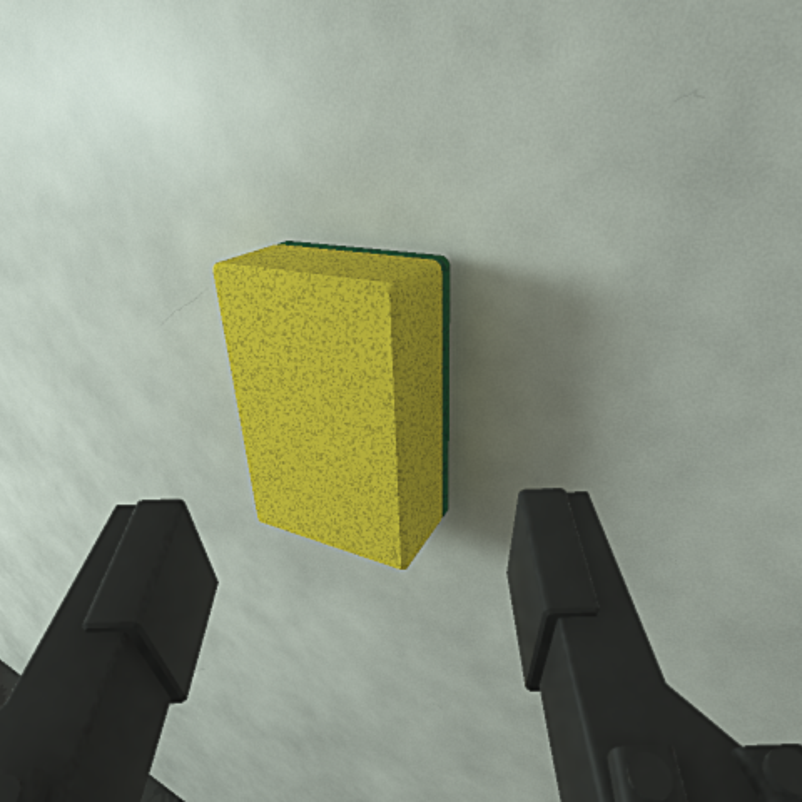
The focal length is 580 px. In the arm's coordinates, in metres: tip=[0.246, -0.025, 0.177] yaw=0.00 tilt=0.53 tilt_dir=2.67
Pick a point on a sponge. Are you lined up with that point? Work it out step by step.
Sponge: at (343, 391)
Where the gripper would land: (535, 333)
Error right in the picture ≈ -0.051 m
Error up in the picture ≈ -0.014 m
Picture right, in the arm's axes = (cos(yaw), sin(yaw)) = (cos(0.00), sin(0.00)) = (1.000, 0.000)
Picture up, in the arm's axes = (-sin(yaw), cos(yaw)) = (0.000, 1.000)
Move = error right * picture right + error up * picture up = -0.051 * (1.000, 0.000) + (-0.014) * (0.000, 1.000) = (-0.051, -0.014) m
New position = tip + move = (0.246, -0.025) + (-0.051, -0.014) = (0.195, -0.039) m
Length of the move = sqrt((-0.051)^2 + (-0.014)^2) = 0.053 m
Lined up (within 0.02 m)? 0.053 >= 0.02, so no
